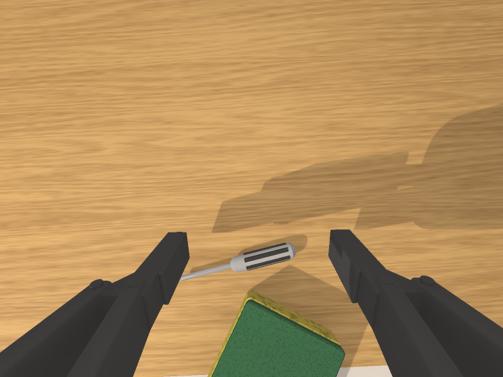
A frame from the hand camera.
Lining the jaws up with point (163,61) requires a translation of seven centimetres to the left and eleven centimetres up.
Lining the jaws up with point (107,84) requires a translation of twelve centimetres to the left and ten centimetres up.
To line up with point (497,226), the gripper must shift right.
The Euclidean distance from the gripper fingertips to the screwdriver is two centimetres.
